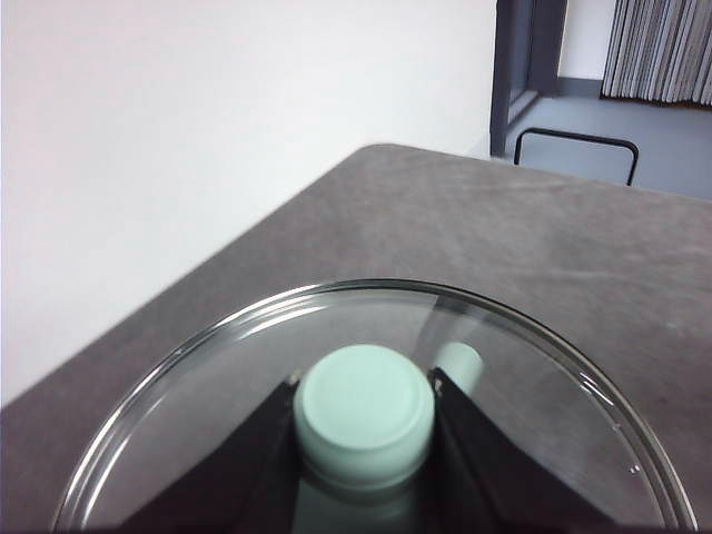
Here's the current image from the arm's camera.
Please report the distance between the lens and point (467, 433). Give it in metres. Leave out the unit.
0.09
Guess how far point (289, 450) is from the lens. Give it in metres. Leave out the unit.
0.10
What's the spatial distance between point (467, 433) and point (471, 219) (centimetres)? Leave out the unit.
62
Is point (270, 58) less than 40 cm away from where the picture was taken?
No.
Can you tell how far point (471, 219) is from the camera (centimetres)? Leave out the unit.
69
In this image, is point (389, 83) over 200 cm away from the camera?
No.
